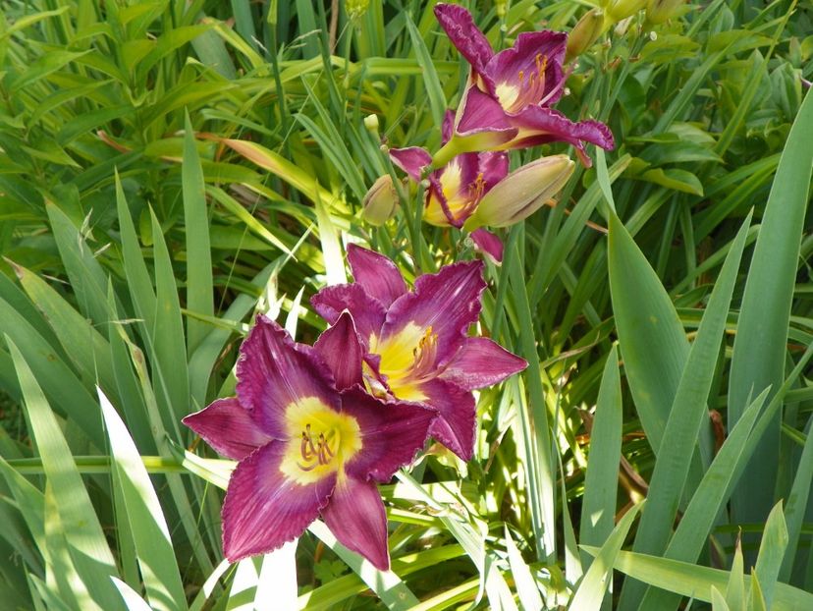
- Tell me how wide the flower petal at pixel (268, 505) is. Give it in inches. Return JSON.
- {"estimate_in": 2.0}
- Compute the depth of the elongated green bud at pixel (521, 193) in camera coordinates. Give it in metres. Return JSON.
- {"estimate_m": 0.766}
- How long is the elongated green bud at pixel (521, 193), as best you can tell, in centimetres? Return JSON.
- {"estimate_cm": 7.6}
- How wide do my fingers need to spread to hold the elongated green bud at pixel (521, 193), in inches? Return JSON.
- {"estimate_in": 1.1}
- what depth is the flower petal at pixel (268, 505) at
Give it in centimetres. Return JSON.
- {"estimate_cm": 71.1}
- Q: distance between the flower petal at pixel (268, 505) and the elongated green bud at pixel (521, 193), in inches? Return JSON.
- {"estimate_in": 9.5}
